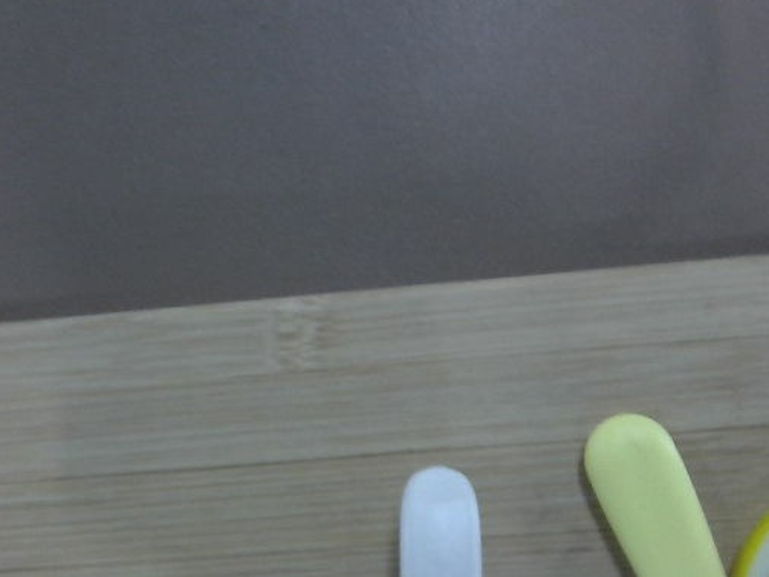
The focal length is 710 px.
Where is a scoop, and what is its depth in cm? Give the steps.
Location: (633, 464)
Opposite edges: (632, 564), (708, 530)
Apparent size = sqrt((708 - 632)**2 + (564 - 530)**2) = 83 px
Real size ~ 2.0 cm
Depth = focal length * real size / apparent size = 710 * 2.0 / 83 = 17.1 cm
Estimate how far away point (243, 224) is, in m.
0.20
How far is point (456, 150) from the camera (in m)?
0.20
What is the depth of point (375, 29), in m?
0.20
